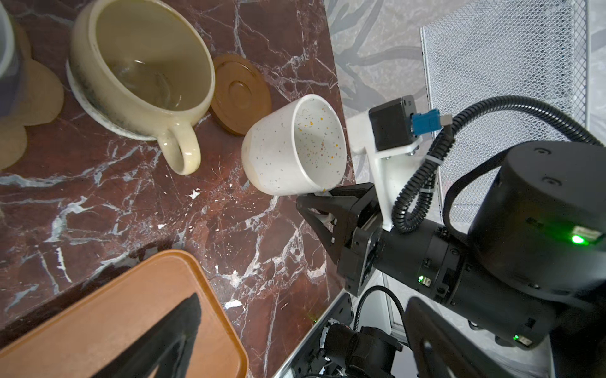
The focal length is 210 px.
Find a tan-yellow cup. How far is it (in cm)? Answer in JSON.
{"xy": [139, 57], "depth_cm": 22.4}
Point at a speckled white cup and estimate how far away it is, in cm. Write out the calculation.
Position in the image: (293, 146)
Endpoints: (274, 111), (315, 192)
Size in the image = √((315 − 274)² + (192 − 111)²) = 91 px
Actual size ≈ 8.3 cm
Distance from the camera = focal length × actual size ÷ size in the image = 210 × 8.3 ÷ 91 = 19.2 cm
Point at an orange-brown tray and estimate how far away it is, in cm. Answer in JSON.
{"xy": [76, 343], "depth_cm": 19.3}
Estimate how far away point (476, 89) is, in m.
0.421
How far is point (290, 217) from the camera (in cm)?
39.8
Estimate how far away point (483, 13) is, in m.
0.384
